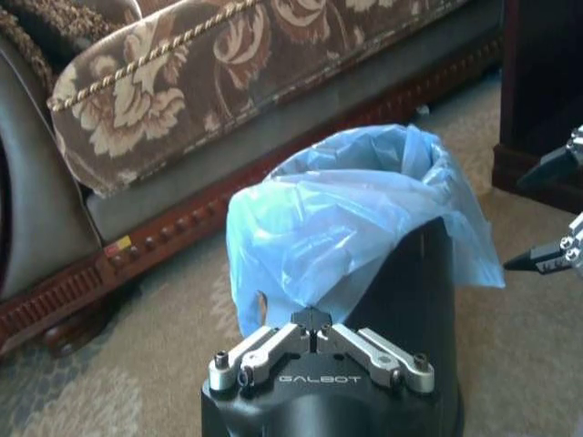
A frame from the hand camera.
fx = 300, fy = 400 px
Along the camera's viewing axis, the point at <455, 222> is 26cm out.
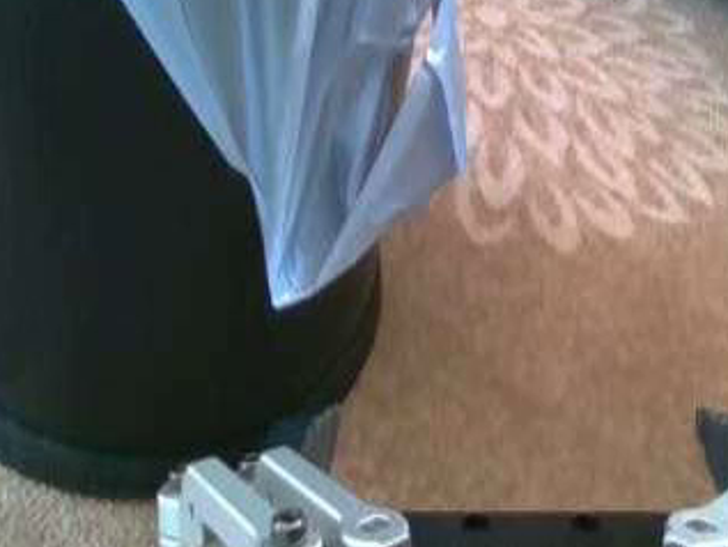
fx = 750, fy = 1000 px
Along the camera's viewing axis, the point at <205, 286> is 29cm out.
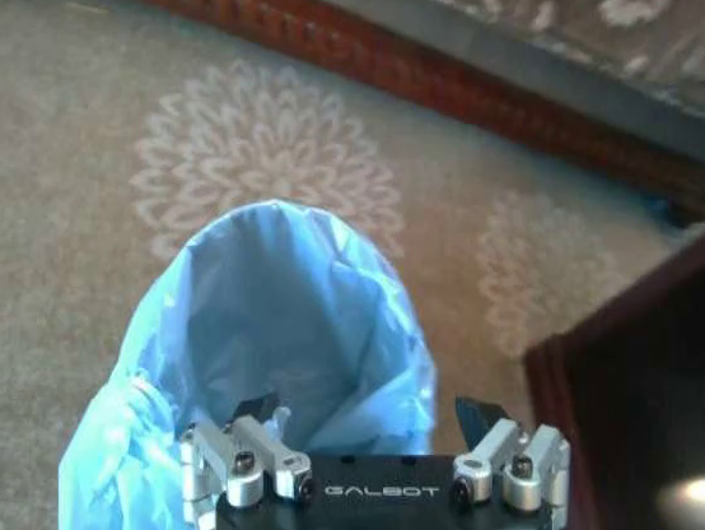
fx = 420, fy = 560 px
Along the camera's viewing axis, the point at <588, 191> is 103cm out.
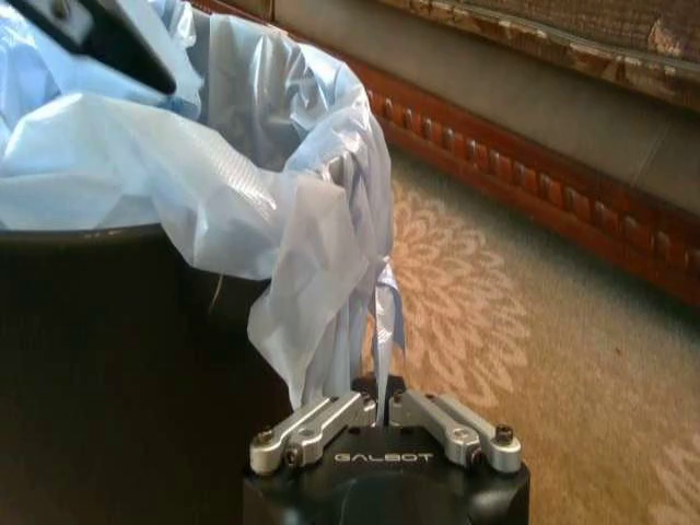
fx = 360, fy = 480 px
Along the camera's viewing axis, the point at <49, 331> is 10cm out.
